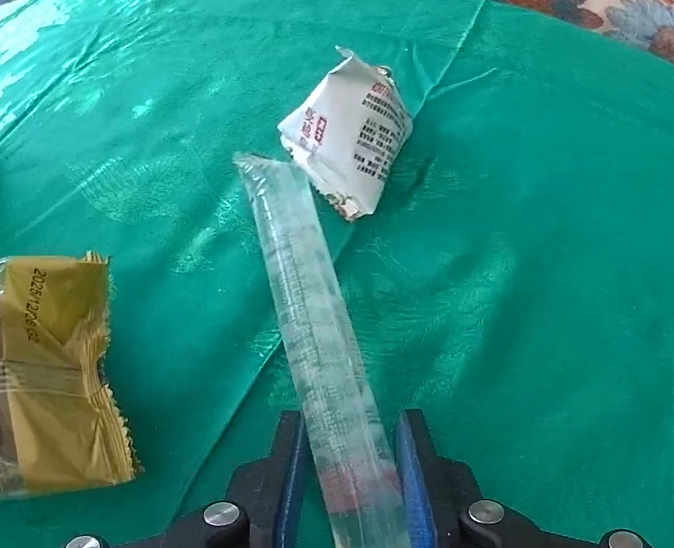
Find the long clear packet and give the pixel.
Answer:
(322, 350)

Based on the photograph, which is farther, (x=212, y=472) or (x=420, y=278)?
(x=420, y=278)

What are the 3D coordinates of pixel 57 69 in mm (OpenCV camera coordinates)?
(-192, -144, 253)

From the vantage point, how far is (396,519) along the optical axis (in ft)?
0.327

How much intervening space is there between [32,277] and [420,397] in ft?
0.374

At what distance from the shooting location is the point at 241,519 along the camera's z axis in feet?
0.235

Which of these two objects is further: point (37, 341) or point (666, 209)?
point (666, 209)

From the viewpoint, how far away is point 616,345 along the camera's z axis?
0.127 m

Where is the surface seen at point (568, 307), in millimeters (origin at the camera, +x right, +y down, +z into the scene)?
(75, 10, 136)

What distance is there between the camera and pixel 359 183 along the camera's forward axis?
0.153m

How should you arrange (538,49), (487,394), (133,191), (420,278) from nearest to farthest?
(487,394)
(420,278)
(133,191)
(538,49)

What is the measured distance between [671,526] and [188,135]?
235mm

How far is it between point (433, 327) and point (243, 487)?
0.075 m

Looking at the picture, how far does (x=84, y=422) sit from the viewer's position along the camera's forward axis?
0.104 m

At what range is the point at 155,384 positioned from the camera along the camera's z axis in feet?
0.436

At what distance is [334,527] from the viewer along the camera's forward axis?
100mm

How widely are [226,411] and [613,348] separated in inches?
4.79

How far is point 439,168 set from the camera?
169 mm
